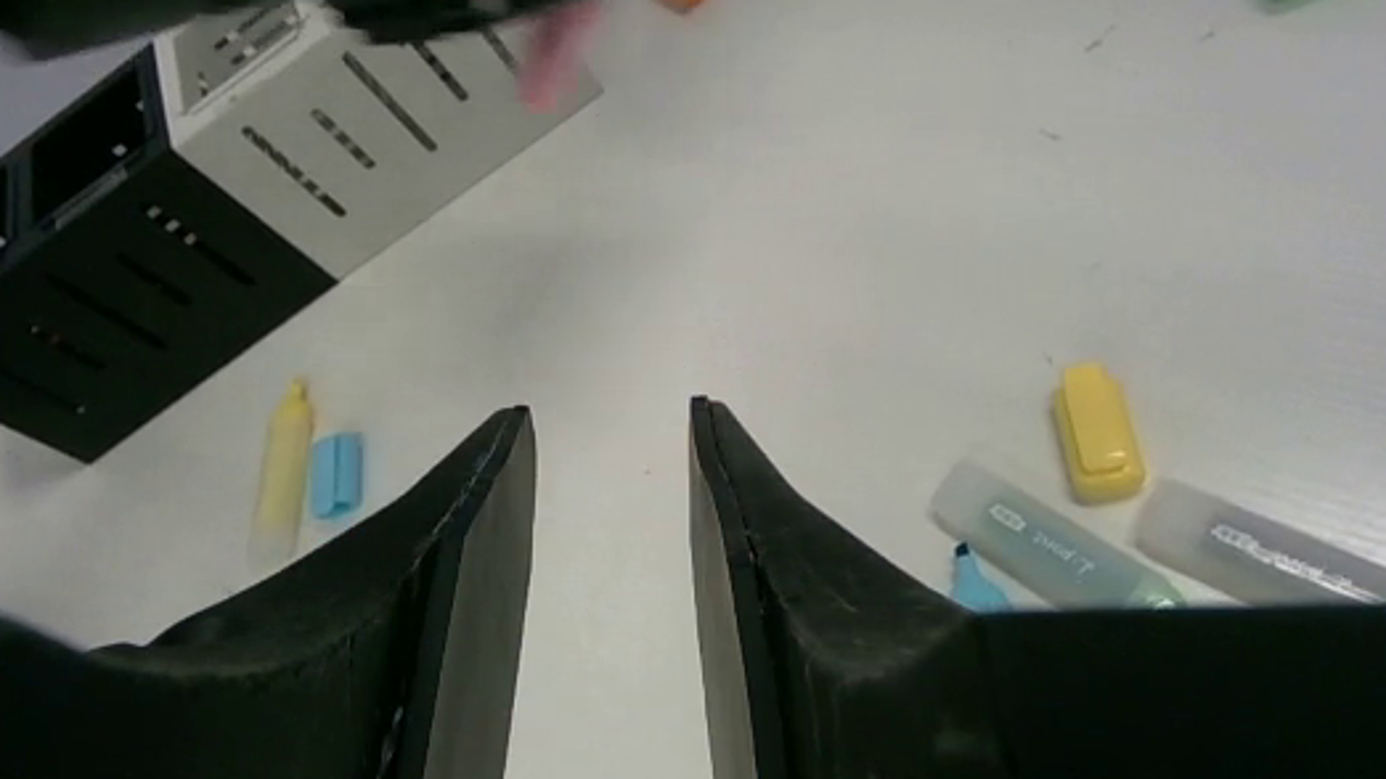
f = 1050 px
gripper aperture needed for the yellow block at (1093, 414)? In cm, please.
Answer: about 2.4 cm
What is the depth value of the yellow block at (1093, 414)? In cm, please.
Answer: about 36.0 cm
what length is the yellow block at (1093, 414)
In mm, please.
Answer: about 46 mm
